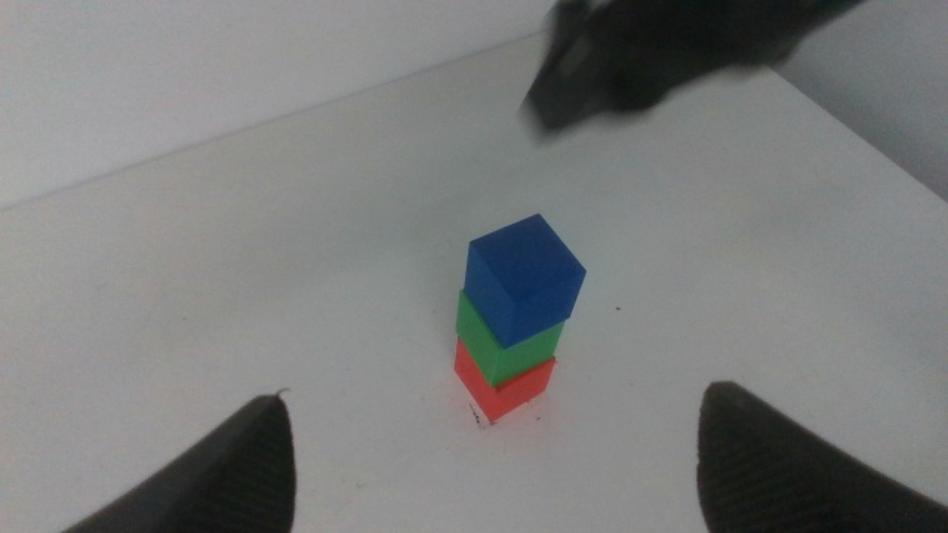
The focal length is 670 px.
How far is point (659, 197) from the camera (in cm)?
62.2
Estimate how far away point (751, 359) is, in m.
0.53
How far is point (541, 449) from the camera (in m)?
0.47
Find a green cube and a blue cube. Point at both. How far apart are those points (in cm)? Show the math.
Green cube: at (501, 361), depth: about 41.8 cm
Blue cube: at (525, 276), depth: about 37.8 cm
Offset across the image: about 5.5 cm
Depth offset = 41.8 - 37.8 = 4.0 cm
Distance = sqrt(offset across the image^2 + depth offset^2) = sqrt(5.5^2 + 4.0^2) = 6.8 cm
